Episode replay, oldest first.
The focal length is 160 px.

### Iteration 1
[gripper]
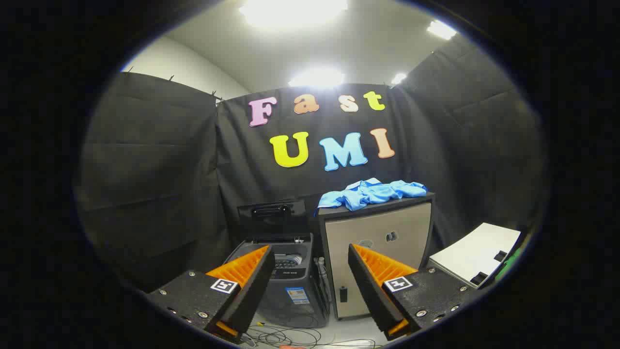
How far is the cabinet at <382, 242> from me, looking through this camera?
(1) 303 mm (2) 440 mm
2
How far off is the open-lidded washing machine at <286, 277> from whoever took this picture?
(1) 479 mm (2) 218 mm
1

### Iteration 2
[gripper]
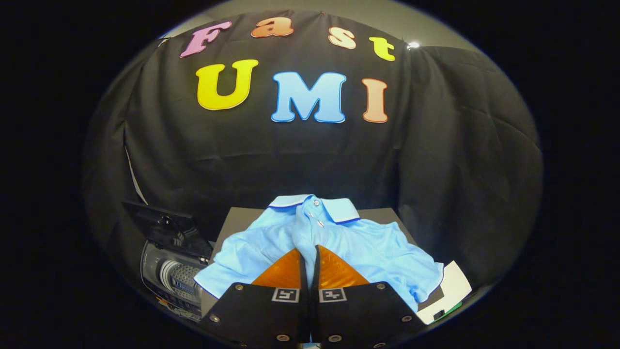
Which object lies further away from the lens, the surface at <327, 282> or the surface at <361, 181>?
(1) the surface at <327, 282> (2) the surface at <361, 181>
2
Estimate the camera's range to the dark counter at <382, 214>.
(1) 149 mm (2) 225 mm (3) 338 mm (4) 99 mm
3
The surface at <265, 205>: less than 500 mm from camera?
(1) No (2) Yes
1

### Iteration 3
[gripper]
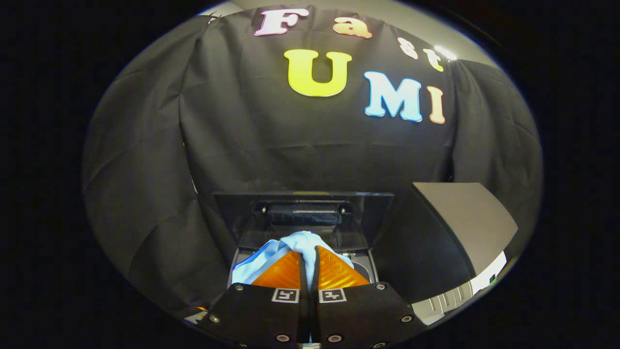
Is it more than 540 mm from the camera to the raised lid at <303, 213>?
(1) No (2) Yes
1
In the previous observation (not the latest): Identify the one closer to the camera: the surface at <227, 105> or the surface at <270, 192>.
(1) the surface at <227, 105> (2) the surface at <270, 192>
1
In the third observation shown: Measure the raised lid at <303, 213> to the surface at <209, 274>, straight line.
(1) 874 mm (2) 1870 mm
1

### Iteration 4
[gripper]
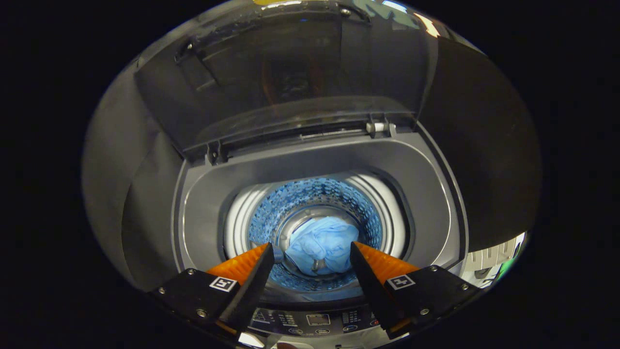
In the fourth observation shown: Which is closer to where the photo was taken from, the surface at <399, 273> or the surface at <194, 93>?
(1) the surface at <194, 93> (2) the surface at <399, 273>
2

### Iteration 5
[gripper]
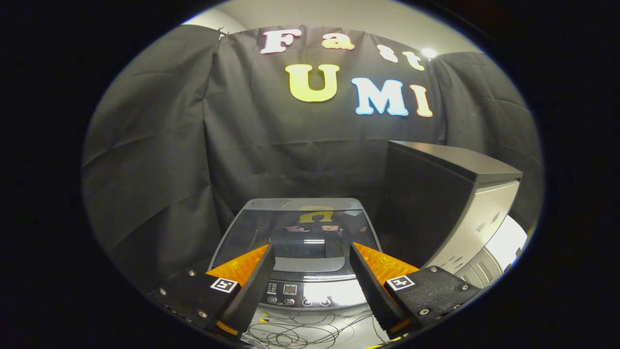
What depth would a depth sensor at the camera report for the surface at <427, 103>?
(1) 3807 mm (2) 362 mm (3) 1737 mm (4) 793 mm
4
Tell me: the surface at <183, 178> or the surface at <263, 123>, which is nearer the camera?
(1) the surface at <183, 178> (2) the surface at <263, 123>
1
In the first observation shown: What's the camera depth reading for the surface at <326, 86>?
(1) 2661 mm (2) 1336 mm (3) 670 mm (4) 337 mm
2
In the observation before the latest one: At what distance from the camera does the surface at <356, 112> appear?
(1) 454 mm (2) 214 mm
2
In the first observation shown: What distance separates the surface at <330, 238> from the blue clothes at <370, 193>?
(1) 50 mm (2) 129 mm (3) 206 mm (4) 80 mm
3
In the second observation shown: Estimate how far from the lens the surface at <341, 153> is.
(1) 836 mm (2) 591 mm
1
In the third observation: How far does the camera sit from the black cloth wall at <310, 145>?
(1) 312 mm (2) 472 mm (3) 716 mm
3
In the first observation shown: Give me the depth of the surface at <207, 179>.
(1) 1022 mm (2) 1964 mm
1
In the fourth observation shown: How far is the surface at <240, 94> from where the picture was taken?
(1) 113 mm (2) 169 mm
2
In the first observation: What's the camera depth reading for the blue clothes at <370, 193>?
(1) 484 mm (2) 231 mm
1
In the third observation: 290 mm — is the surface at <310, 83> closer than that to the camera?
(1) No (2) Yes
1
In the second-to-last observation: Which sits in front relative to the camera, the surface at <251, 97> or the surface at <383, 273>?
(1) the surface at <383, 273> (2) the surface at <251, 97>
1
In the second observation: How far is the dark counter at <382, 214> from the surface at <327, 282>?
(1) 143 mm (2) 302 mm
2
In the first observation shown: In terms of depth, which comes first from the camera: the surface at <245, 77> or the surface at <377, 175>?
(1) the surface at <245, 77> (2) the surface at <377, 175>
2
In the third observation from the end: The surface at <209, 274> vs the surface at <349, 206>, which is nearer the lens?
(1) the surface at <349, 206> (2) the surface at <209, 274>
1
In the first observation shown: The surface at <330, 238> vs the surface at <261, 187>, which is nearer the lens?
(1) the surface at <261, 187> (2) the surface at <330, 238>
2
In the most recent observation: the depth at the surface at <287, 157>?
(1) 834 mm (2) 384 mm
1
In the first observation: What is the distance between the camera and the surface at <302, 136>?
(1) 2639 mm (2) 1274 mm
2
